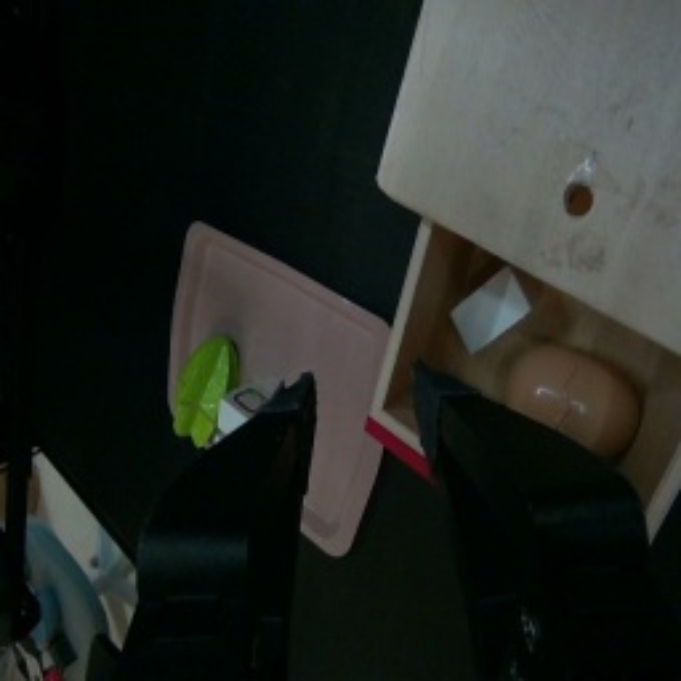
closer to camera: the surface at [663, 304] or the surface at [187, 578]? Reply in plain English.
Closer: the surface at [187, 578]
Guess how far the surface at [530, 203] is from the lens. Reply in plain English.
Estimated at 157 millimetres.
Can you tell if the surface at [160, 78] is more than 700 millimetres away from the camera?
no
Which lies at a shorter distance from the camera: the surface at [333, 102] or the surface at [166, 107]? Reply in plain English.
Should be the surface at [333, 102].
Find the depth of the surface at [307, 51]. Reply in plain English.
Maybe 319 millimetres.
